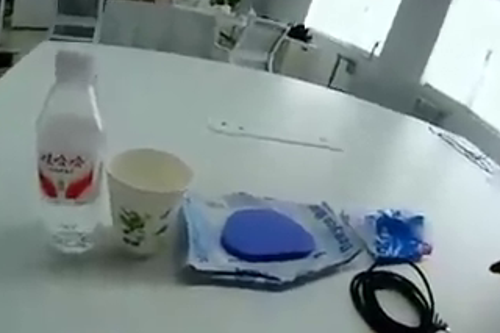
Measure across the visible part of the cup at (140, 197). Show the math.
Actual size ≈ 9.1 cm
Endpoints: (123, 244), (158, 150)
Apparent size = √((158 - 123)² + (244 - 150)²) = 100 px
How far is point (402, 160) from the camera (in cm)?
80.2
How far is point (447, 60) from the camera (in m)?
2.380
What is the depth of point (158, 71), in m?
0.798
